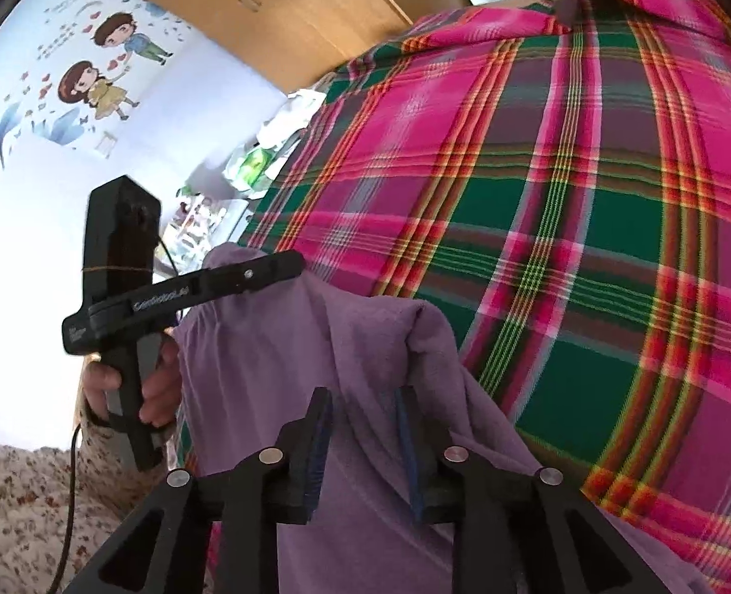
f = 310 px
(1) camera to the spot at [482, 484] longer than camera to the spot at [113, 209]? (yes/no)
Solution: no
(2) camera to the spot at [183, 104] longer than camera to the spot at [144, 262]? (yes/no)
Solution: yes
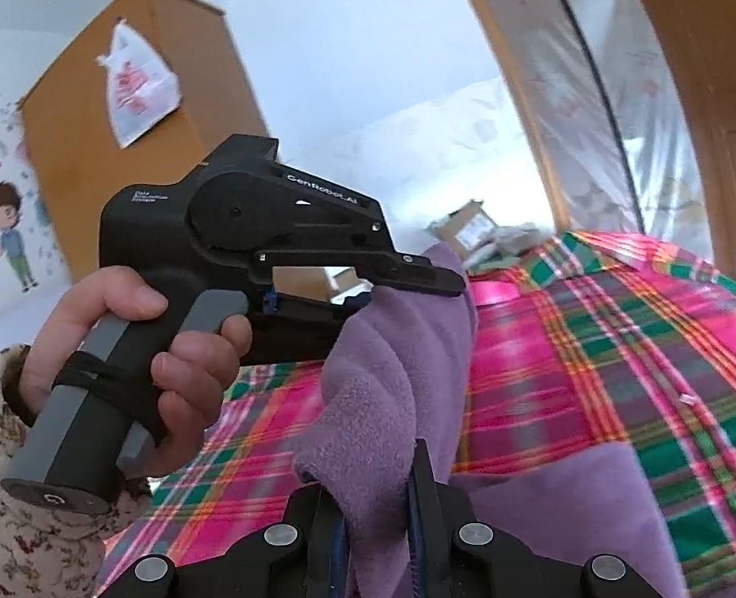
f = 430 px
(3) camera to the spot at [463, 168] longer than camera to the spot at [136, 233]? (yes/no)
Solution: yes
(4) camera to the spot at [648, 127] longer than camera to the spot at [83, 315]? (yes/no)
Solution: yes
